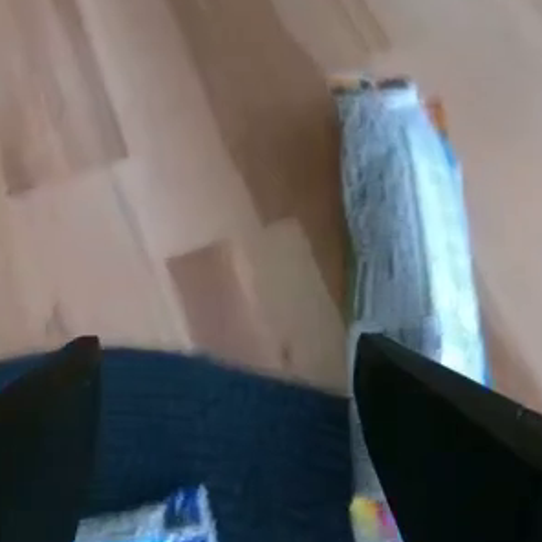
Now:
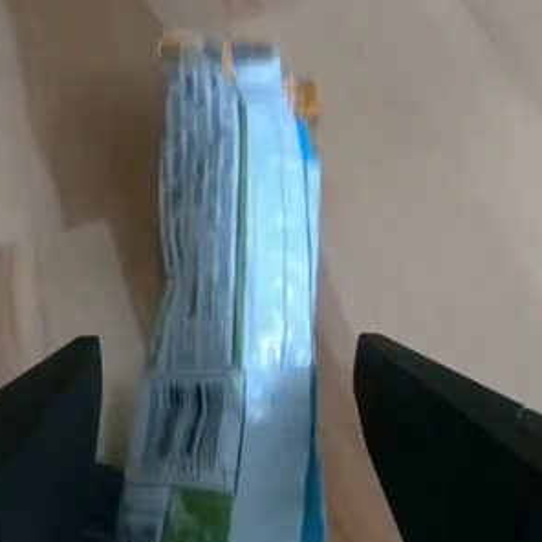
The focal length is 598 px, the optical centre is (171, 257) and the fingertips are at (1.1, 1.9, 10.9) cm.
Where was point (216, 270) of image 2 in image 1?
[405, 246]
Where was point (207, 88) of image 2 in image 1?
[376, 118]
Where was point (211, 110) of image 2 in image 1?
[381, 134]
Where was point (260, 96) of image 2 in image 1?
[410, 118]
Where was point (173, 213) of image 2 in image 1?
[359, 209]
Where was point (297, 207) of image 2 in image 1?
[452, 199]
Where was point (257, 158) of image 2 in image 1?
[420, 165]
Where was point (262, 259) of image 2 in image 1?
[437, 236]
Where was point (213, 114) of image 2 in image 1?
[383, 136]
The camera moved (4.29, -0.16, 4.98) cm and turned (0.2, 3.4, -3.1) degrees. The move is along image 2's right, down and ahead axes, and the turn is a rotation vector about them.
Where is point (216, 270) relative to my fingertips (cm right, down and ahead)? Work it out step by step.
In image 1: (405, 246)
Lens distortion: small
Without the rotation = (405, 246) rotated by (-0.2, -3.4, 3.1) degrees = (365, 260)
Shift in x = 365 - 216 = 149 px
Pixels from centre = 365 - 171 = 194 px
Depth = (focal length · move right - pixels from centre · move ahead) / shift = (598 · 4.29 - 194 · 4.98) / 149 = (2565.42 - 966.12) / 149 = 1599.3 / 149 = 10.7 cm
Right of the camera = (x - centre x) · depth / focal length = (216 - 171) · 10.7 / 598 = 0.8 cm
Down from the camera = (y - centre y) · depth / focal length = (270 - 257) · 10.7 / 598 = 0.2 cm
From the fingertips = (right, down, depth) - fingertips = (0.8, 0.2, 10.7) - (1.1, 1.9, 10.9) = (-0.3, -1.7, -0.2) cm
Is that point where the fingertips would close? maybe
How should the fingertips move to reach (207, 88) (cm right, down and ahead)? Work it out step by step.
In image 1: (376, 118)
Lens distortion: small
Without the rotation = (376, 118) rotated by (-0.2, -3.4, 3.1) degrees = (344, 133)
Shift in x = 344 - 207 = 137 px
Pixels from centre = 344 - 171 = 173 px
Depth = (focal length · move right - pixels from centre · move ahead) / shift = (598 · 4.29 - 173 · 4.98) / 137 = (2565.42 - 861.54) / 137 = 1703.88 / 137 = 12.4 cm
Right of the camera = (x - centre x) · depth / focal length = (207 - 171) · 12.4 / 598 = 0.7 cm
Down from the camera = (y - centre y) · depth / focal length = (88 - 257) · 12.4 / 598 = -3.5 cm
From the fingertips = (right, down, depth) - fingertips = (0.7, -3.5, 12.4) - (1.1, 1.9, 10.9) = (-0.4, -5.4, 1.5) cm
Is that point where the fingertips would close? no
